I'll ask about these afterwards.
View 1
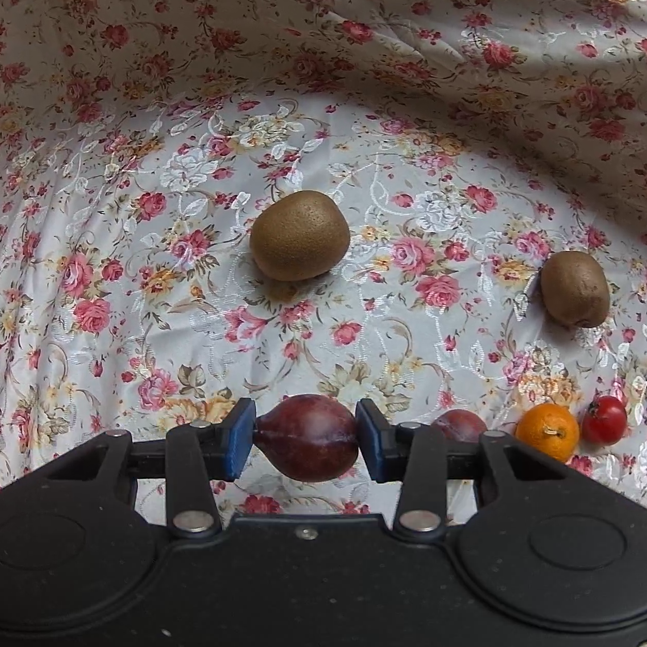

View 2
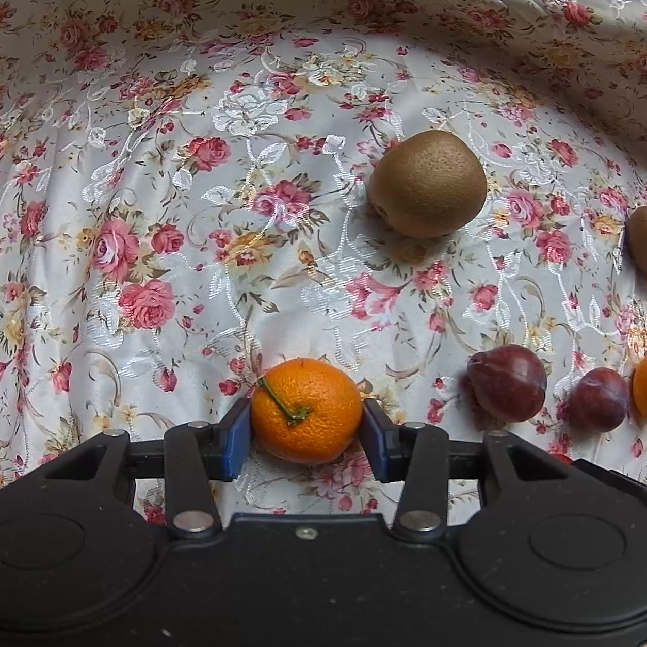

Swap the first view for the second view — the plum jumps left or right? Right.
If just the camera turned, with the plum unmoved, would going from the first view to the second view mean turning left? Yes.
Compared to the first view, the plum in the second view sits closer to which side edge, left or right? Right.
